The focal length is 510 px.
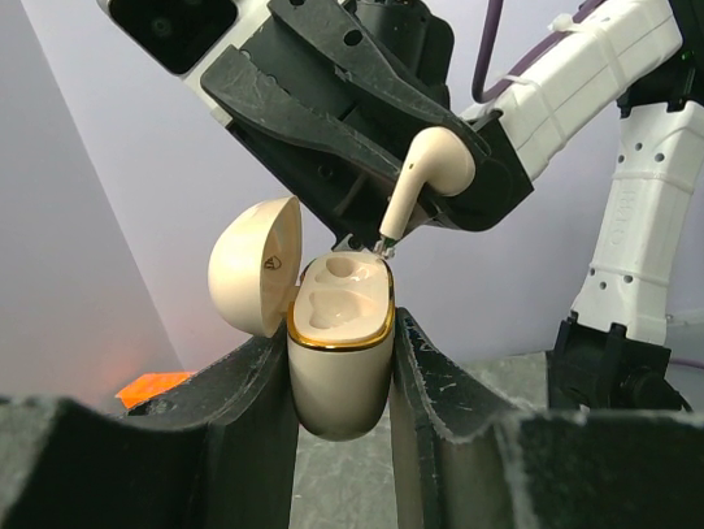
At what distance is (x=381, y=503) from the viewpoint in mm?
535

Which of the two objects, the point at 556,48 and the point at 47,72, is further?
the point at 47,72

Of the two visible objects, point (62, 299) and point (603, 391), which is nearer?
point (603, 391)

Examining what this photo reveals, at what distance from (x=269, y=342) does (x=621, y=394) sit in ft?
1.23

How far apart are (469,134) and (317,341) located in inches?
2.79

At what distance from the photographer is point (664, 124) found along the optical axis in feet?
1.28

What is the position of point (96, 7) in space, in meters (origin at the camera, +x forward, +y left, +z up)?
(0.789, 0.395, 0.399)

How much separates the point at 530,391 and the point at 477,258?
8.09 inches

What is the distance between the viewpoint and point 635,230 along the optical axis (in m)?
0.40

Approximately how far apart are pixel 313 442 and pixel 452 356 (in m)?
0.27

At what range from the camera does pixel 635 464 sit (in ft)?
0.10

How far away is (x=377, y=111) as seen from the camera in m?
0.18

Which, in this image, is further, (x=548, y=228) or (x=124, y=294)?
(x=124, y=294)

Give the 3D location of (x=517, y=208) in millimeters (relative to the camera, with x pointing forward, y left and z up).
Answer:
(696, -230, 77)

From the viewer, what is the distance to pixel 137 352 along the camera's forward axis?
3.062ft

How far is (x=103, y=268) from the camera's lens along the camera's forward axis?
0.90 meters

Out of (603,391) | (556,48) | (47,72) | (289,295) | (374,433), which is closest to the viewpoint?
(289,295)

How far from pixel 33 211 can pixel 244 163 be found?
1.102ft

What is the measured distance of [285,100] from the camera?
181 millimetres

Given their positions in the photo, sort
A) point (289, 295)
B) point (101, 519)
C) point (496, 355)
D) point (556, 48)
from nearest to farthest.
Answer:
point (101, 519)
point (289, 295)
point (556, 48)
point (496, 355)

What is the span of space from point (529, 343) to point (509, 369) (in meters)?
0.09

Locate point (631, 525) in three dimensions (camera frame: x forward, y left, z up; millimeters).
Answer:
(30, -17, -16)

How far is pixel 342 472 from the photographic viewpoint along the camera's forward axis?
0.60m
